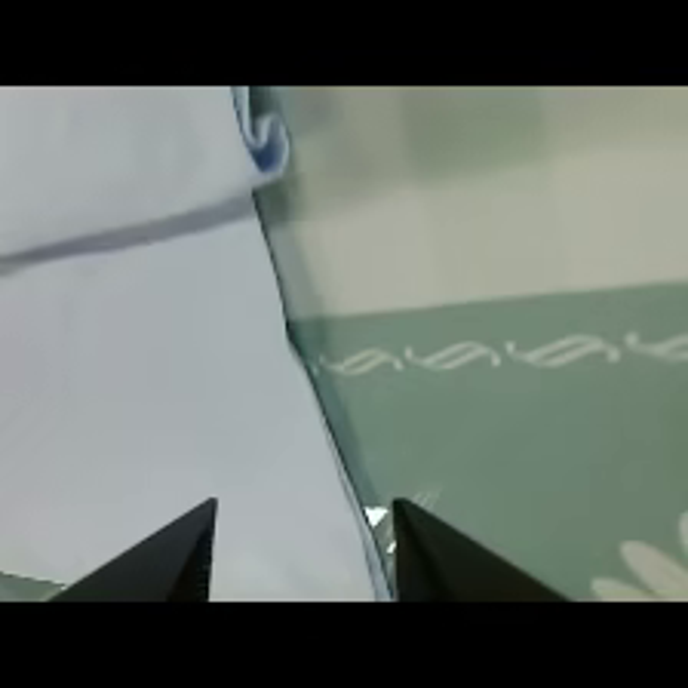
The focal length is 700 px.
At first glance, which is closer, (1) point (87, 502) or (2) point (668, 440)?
(2) point (668, 440)

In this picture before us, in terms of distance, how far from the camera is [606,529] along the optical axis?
248 millimetres

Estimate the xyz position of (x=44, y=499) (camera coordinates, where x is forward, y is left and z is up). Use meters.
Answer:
(0.445, 0.160, -0.074)

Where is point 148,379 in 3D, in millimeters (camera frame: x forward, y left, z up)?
(343, 73, 1)

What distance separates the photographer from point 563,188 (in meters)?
0.204

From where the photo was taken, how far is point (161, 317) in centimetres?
31.9

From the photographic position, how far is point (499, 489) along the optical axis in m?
0.264

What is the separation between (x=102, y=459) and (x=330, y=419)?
6.35 inches

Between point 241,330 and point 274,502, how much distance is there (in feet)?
0.288

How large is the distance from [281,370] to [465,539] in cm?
14.5

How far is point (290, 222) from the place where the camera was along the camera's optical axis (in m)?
0.258

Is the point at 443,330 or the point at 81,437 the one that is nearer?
the point at 443,330

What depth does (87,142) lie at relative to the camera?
11.44 inches

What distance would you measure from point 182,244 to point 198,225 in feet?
0.044

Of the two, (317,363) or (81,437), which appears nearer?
(317,363)

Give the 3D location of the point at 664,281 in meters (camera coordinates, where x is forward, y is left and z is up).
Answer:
(0.200, -0.104, 0.029)

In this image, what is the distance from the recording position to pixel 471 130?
209 mm

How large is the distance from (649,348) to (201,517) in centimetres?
14.1

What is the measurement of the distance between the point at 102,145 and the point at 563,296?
0.189m

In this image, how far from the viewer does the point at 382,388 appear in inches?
10.77

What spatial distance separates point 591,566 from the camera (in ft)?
0.842
